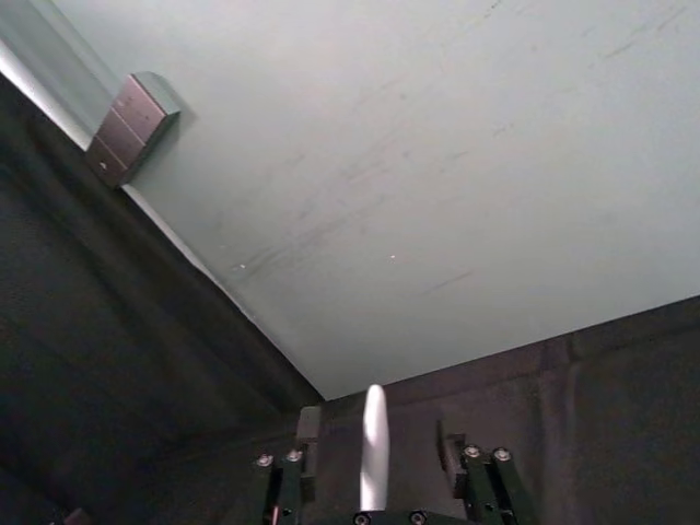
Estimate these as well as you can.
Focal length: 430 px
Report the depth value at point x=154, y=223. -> 94.6 cm.
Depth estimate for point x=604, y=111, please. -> 54.2 cm.
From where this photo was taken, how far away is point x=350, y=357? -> 96.4 cm.
